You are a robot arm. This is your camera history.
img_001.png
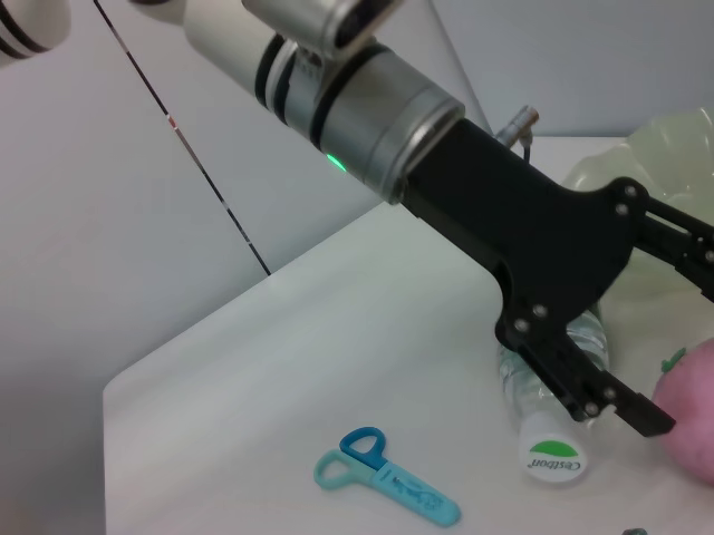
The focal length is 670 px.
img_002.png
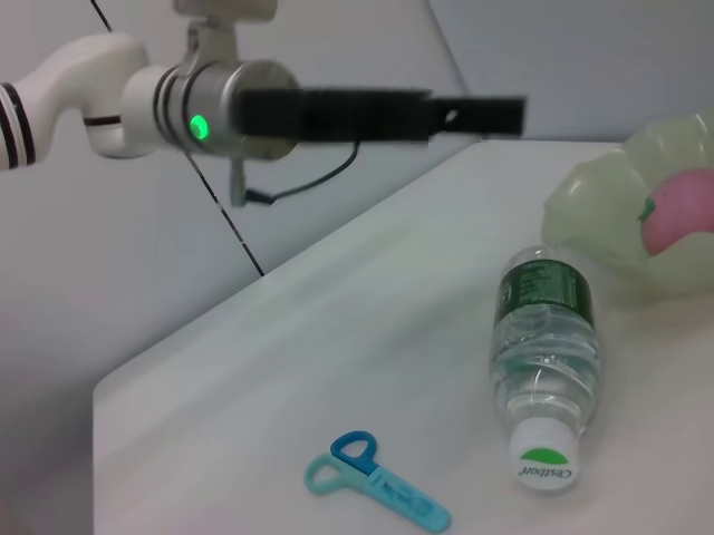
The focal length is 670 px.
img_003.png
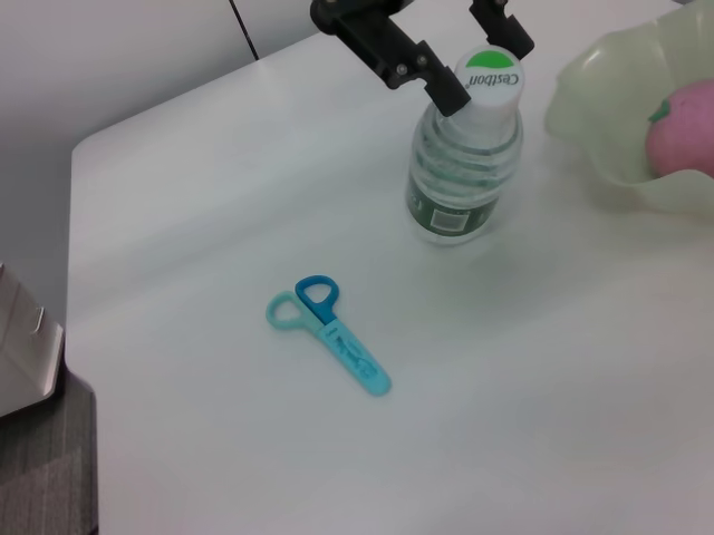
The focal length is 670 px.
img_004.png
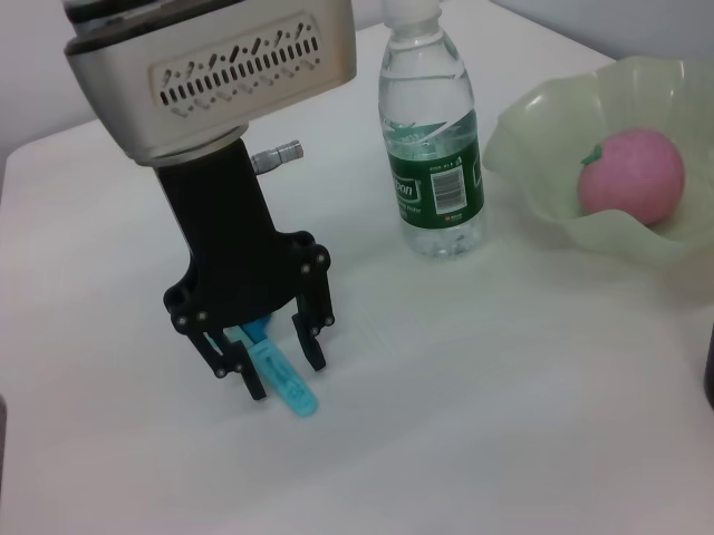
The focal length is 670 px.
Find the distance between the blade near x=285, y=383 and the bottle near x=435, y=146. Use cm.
16.9 centimetres.
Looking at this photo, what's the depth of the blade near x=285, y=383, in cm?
39.6 centimetres.
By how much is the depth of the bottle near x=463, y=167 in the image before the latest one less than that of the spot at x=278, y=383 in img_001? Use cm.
20.9 centimetres.
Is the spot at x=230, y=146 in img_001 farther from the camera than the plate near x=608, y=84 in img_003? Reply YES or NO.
YES.
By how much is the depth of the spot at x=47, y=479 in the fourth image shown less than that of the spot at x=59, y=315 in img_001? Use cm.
39.3 centimetres.
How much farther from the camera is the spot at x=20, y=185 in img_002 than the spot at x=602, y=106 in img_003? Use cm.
25.3 centimetres.
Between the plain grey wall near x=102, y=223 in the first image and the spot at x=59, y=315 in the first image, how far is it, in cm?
11.6 centimetres.
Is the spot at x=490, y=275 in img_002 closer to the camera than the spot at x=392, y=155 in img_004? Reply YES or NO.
NO.
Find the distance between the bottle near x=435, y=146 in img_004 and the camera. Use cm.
41.1 centimetres.
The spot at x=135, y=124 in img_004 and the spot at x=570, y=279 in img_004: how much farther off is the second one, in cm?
17.0 centimetres.
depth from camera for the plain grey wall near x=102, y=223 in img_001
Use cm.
77.8 centimetres.
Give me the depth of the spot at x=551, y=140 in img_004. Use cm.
50.6 centimetres.
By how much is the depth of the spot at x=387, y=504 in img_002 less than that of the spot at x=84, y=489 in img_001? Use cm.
44.9 centimetres.
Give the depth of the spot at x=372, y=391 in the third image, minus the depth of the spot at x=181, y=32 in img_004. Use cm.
14.8 centimetres.
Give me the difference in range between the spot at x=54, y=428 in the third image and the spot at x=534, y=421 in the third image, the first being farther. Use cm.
119.3 centimetres.
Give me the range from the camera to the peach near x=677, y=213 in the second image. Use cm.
42.2 centimetres.
